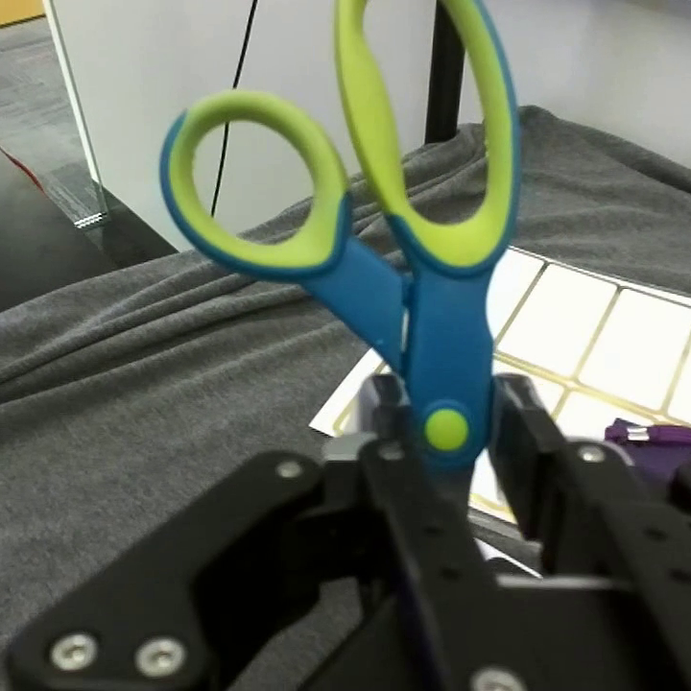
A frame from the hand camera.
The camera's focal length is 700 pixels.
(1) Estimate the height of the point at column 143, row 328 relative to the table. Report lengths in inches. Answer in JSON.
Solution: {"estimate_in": 0.7}
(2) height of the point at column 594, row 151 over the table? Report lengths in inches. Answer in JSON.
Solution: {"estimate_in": 0.0}
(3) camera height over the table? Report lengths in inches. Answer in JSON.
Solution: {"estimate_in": 12.3}
